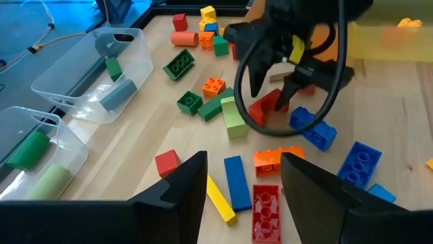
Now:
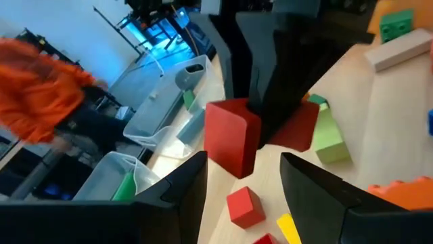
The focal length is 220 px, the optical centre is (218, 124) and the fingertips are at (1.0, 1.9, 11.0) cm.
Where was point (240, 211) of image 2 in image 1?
[167, 167]
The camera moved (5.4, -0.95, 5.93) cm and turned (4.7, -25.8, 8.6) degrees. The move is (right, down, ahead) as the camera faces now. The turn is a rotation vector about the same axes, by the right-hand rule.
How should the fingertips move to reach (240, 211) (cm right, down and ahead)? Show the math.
In image 1: (167, 167)
Lens distortion: small
With the camera's turn undone = (167, 167) rotated by (-4.7, 25.8, -8.6) degrees = (276, 186)
Shift in x = 276 - 240 = 36 px
Pixels from centre = 276 - 218 = 58 px
Depth = (focal length * move right - pixels from centre * move ahead) / shift = (220 * 5.4 - 58 * 5.93) / 36 = (1188 - 343.94) / 36 = 844.06 / 36 = 23.4 cm
Right of the camera = (x - centre x) * depth / focal length = (240 - 218) * 23.4 / 220 = 2.3 cm
Down from the camera = (y - centre y) * depth / focal length = (211 - 124) * 23.4 / 220 = 9.3 cm
From the fingertips = (right, down, depth) - fingertips = (2.3, 9.3, 23.4) - (1.0, 1.9, 11.0) = (1.3, 7.4, 12.4) cm
Is that point where the fingertips would close? no
